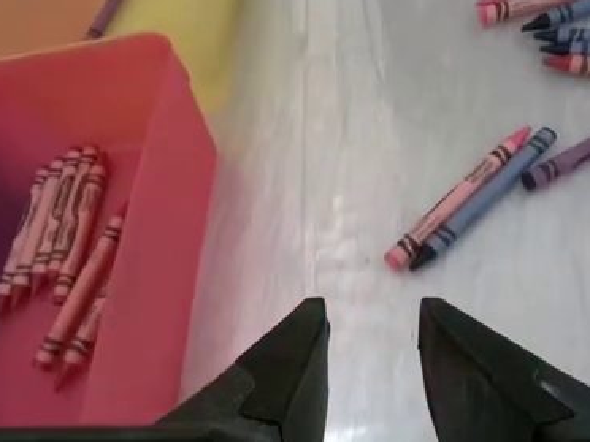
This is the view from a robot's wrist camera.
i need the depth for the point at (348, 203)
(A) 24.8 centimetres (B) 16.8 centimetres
A
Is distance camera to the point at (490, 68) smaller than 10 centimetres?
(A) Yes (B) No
B
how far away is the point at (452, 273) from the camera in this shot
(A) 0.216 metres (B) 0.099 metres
A
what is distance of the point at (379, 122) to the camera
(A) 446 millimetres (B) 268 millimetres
B
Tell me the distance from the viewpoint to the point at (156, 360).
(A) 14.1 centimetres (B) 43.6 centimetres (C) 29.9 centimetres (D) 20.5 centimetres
D
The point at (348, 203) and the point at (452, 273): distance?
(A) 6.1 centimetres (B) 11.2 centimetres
A
